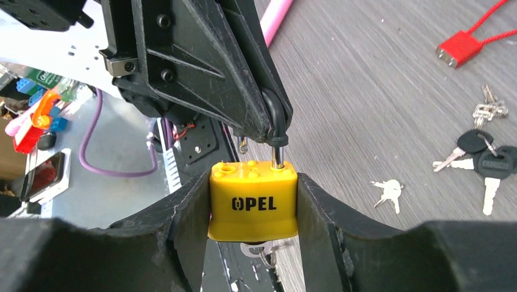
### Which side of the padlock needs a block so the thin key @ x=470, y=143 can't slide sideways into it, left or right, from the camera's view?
right

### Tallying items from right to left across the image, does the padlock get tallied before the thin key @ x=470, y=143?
no

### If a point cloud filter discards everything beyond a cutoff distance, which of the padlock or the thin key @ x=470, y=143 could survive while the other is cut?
the padlock

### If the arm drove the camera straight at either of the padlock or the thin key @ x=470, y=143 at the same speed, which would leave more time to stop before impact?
the thin key

